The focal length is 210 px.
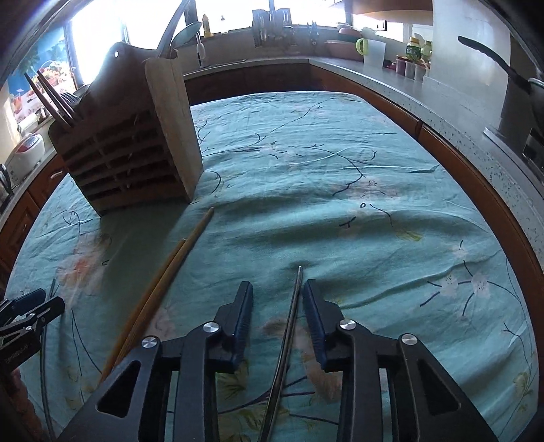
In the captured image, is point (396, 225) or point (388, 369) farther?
point (396, 225)

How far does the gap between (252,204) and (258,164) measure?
2.29 inches

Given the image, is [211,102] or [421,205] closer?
[421,205]

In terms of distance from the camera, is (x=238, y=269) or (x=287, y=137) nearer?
(x=238, y=269)

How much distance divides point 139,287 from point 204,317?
0.195ft

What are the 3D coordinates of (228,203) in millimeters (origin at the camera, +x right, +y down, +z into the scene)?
(-39, -24, 169)

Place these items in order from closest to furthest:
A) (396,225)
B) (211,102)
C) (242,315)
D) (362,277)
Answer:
(242,315) → (362,277) → (396,225) → (211,102)

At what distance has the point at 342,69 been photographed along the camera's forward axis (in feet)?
1.521

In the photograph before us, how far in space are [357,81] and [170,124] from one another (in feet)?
1.639

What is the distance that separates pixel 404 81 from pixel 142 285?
2.493 ft

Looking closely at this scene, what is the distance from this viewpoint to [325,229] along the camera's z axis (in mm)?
144

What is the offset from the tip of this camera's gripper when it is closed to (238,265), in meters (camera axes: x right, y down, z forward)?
(-0.025, -0.016, 0.003)

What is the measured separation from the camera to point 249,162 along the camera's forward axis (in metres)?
0.207

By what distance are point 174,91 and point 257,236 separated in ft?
0.459

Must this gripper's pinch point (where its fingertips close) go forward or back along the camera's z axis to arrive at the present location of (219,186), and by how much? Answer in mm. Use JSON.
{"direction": "forward", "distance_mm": 56}

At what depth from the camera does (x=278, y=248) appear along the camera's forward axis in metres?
0.138

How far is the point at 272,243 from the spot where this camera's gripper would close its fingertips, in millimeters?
31

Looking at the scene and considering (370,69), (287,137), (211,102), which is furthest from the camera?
(370,69)

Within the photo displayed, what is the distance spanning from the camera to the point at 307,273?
4.91 inches

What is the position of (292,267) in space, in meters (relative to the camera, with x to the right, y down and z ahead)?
(0.010, 0.021, 0.128)

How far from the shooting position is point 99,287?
12.3 centimetres

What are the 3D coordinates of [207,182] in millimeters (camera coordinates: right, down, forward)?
(-66, -49, 192)

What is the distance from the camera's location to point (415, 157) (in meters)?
0.203

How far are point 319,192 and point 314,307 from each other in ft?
0.341

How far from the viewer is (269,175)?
0.188 metres

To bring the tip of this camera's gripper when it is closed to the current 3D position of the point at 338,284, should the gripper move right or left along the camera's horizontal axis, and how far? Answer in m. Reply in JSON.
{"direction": "right", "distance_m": 0.036}

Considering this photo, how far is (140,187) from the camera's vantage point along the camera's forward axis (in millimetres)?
161
